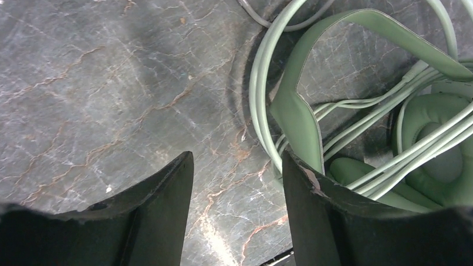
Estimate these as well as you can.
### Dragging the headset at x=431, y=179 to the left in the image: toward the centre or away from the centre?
toward the centre

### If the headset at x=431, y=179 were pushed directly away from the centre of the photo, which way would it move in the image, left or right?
right

